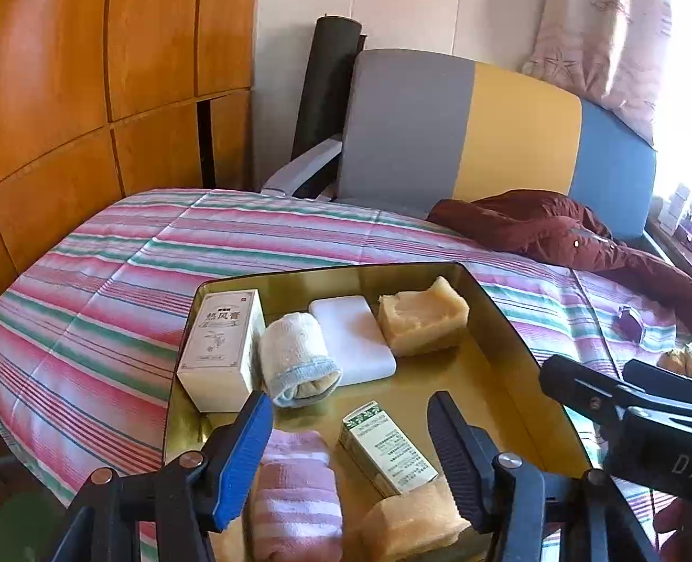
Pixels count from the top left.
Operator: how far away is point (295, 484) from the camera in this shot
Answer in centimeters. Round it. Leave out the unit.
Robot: 16
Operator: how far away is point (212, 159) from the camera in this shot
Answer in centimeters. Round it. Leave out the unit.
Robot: 107
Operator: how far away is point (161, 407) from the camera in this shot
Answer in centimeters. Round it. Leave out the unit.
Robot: 23
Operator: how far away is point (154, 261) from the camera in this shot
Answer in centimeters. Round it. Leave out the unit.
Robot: 40
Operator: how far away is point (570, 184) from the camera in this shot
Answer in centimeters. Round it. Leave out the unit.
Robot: 82
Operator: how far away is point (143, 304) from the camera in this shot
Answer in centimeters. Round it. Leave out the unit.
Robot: 33
